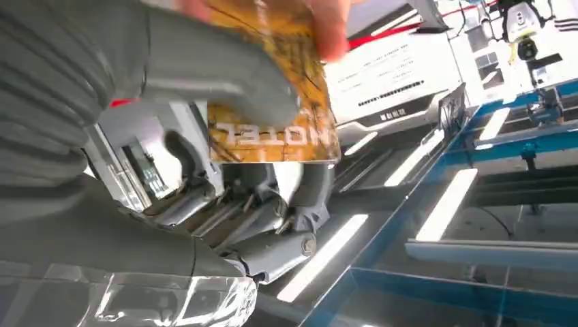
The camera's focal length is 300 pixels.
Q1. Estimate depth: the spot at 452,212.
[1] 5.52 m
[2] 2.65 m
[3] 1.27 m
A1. [2]

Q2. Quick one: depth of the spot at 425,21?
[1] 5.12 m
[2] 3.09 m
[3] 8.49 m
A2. [2]

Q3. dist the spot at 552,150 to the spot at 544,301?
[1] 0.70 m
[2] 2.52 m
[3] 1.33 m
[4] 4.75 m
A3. [2]

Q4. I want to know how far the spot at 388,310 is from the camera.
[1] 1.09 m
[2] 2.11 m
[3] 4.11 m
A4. [2]

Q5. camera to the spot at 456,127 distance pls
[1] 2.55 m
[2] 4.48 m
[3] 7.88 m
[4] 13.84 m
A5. [2]

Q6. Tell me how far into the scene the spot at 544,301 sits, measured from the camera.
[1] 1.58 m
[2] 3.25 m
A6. [1]

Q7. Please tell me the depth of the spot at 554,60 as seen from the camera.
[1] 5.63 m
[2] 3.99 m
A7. [2]

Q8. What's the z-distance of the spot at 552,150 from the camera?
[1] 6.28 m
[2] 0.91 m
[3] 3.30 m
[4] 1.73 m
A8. [3]

